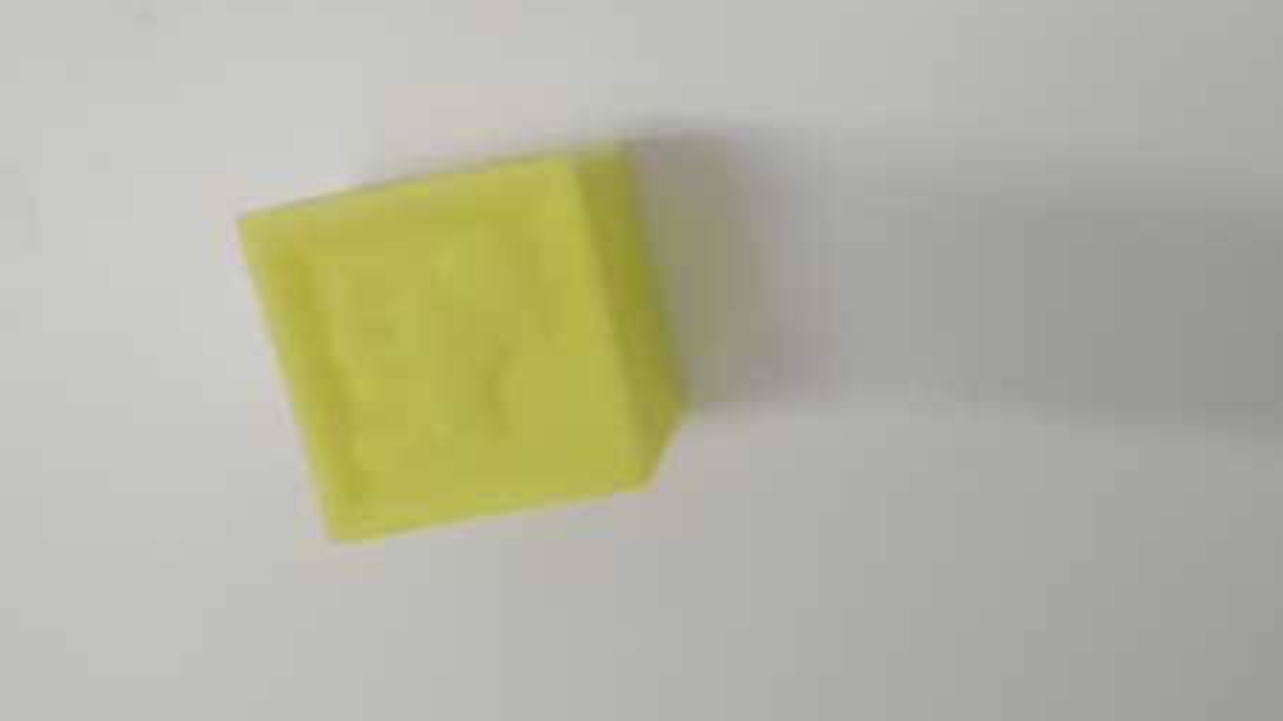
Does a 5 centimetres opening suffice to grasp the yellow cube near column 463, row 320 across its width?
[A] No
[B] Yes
A
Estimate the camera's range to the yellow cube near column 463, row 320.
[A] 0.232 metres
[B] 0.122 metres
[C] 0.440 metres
A
